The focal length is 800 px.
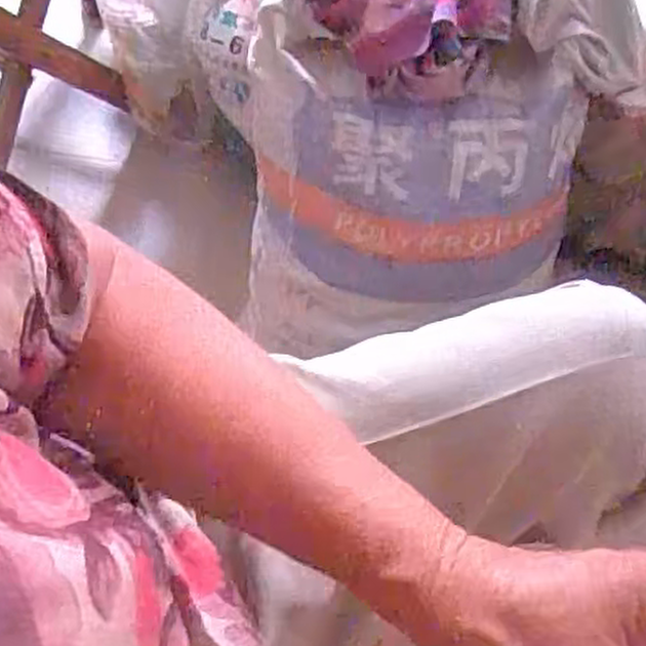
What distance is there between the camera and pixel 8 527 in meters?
0.222

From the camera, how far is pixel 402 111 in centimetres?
63.9

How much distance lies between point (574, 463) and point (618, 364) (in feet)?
0.195

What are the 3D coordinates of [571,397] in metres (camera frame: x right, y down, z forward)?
(0.134, 0.039, 0.426)

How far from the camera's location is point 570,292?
447 millimetres

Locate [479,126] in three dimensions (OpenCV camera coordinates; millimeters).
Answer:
(123, -154, 614)

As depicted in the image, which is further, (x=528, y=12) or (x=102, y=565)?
(x=528, y=12)

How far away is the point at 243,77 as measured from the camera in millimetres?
1039

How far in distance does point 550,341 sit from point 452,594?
0.190 meters

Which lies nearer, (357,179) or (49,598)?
(49,598)

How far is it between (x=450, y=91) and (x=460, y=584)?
0.444 metres

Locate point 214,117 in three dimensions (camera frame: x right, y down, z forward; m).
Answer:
(-0.158, -0.305, 1.180)

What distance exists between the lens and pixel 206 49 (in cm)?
103.7

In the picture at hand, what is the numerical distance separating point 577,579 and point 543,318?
194mm

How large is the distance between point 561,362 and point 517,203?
0.889 ft

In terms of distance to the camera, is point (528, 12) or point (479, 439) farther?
point (528, 12)

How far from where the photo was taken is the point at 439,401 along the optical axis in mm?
431

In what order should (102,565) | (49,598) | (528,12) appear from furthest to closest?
(528,12)
(102,565)
(49,598)

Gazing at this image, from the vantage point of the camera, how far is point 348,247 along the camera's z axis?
736 millimetres

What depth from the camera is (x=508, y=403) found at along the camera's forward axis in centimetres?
42.8

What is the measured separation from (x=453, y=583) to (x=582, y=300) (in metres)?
0.214

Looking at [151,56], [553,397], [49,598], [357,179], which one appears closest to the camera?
[49,598]

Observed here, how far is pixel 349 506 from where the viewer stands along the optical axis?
11.62 inches
